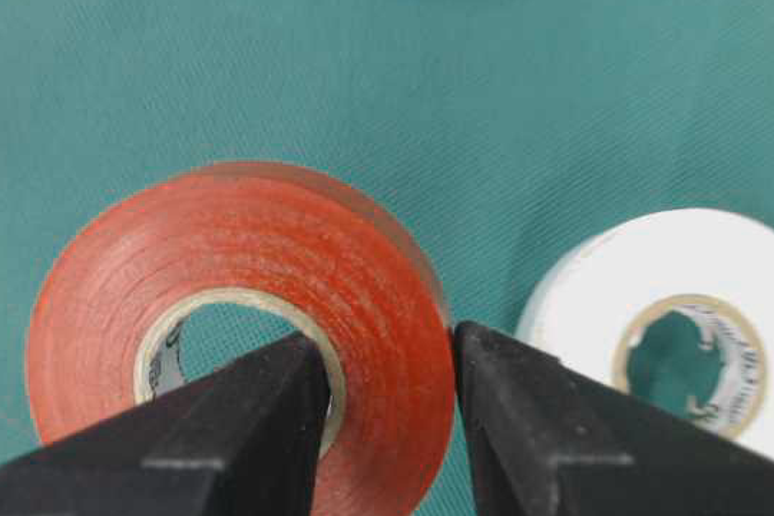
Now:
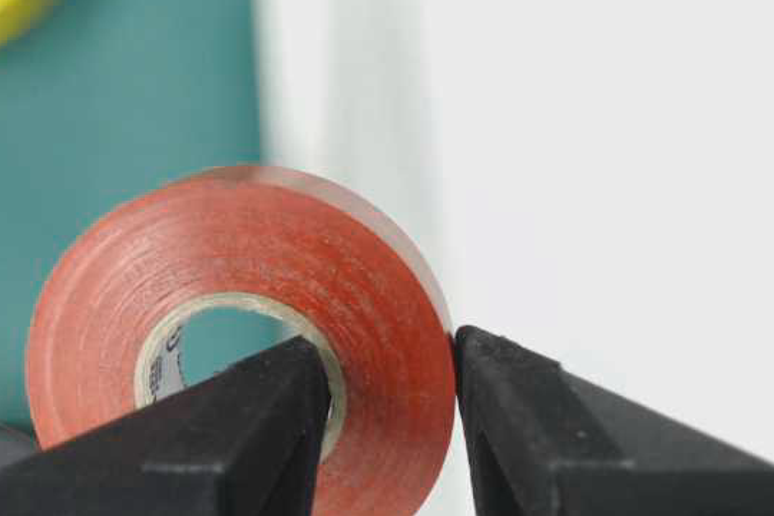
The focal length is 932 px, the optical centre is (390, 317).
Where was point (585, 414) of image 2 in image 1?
on the gripper
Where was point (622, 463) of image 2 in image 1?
on the gripper
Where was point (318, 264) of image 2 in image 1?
moved
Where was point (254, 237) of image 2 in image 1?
moved
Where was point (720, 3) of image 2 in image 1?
out of view
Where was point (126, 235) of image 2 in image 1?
moved
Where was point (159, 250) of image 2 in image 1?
moved
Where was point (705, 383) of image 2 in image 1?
out of view
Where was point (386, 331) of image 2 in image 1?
moved
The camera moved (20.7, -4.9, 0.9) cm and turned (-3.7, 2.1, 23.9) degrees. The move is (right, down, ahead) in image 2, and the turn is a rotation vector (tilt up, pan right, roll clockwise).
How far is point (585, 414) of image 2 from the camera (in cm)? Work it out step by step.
In image 1: it moves with the camera, so can't triangulate
Estimated depth ≈ 10.2 cm
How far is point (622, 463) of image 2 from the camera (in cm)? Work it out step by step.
In image 1: it moves with the camera, so can't triangulate
Estimated depth ≈ 8.8 cm
